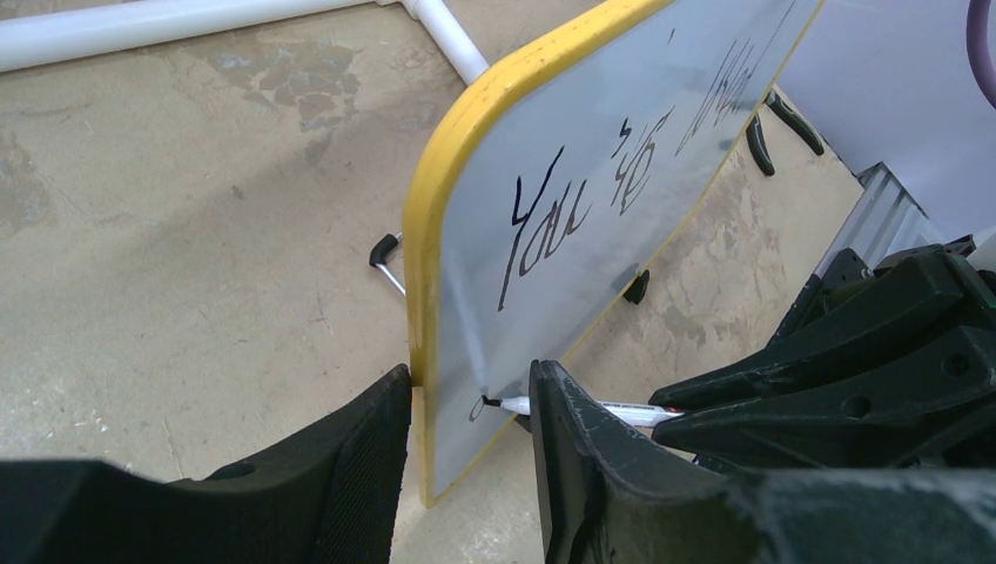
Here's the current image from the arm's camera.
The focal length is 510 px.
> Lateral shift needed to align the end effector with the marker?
Estimate: 7.5 cm to the right.
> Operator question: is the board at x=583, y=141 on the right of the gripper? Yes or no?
yes
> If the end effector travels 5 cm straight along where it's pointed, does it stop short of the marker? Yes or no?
no
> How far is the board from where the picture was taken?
12.6 cm, roughly.
